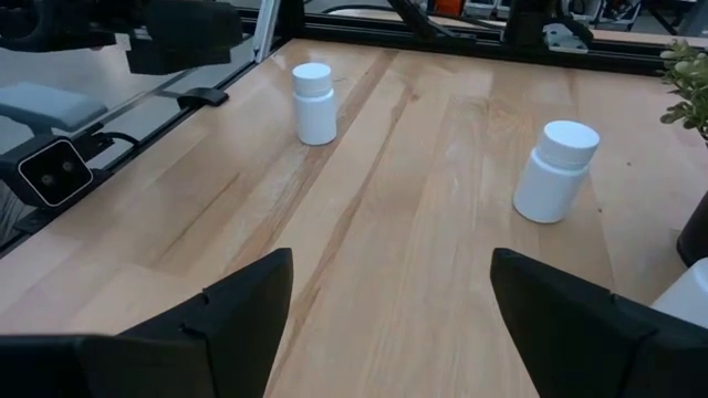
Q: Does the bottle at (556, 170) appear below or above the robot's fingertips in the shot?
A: In the shot, the bottle at (556, 170) is above the robot's fingertips.
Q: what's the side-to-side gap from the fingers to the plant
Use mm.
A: I'd say 167 mm right.
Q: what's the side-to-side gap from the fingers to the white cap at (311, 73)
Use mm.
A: I'd say 51 mm left.
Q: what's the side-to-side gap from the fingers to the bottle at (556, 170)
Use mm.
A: I'd say 128 mm right.
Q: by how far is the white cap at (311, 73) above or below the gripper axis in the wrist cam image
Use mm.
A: Go 49 mm up.
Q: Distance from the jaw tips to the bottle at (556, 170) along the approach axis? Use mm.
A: About 144 mm, forward only.
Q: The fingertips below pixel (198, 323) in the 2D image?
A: No.
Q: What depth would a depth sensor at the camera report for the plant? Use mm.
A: 194 mm from the camera.
